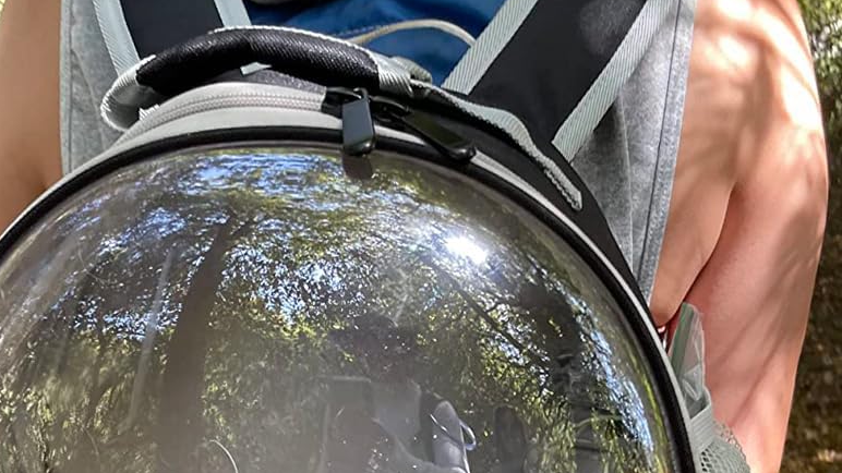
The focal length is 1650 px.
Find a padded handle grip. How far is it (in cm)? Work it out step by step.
Position in the image: (260, 50)
Opposite edges: (137, 68), (373, 59)
Span in pixels = √((373 − 137)² + (68 − 59)²) = 236 px
Real span ≈ 9.5 cm
Depth = focal length × real span / span in pixels = 1650 × 9.5 / 236 = 66.4 cm
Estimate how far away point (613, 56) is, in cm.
72.2
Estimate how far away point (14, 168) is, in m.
0.87
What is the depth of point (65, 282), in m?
0.73
